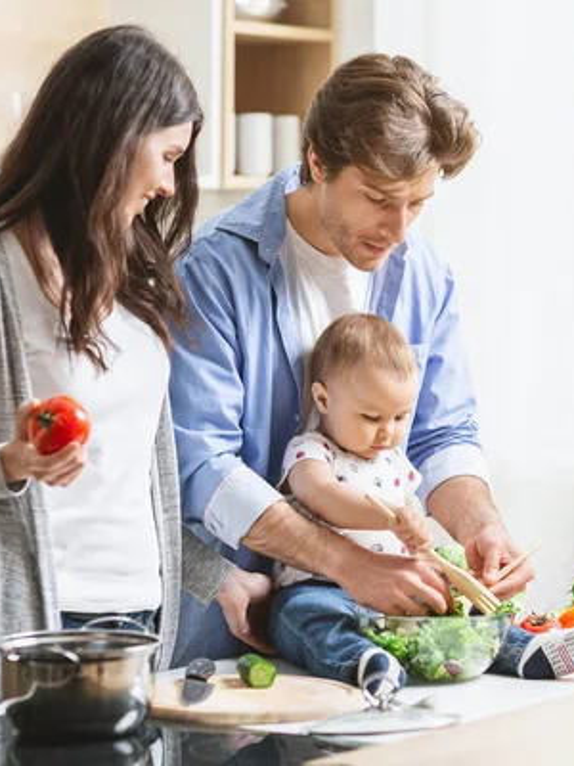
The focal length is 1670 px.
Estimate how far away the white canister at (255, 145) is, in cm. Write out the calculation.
Edge pixels: (255, 112), (254, 177)
Real span: about 14.9 cm
Span in the image = sqrt((255 - 254)^2 + (177 - 112)^2) = 65 px
Distance = focal length * real span / span in the image = 1670 * 14.9 / 65 = 382.8 cm
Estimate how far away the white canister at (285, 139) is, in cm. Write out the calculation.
Edge pixels: (287, 114), (287, 167)
Real span: about 12.2 cm
Span in the image = 167 - 114 = 53 px
Distance = focal length * real span / span in the image = 1670 * 12.2 / 53 = 384.4 cm
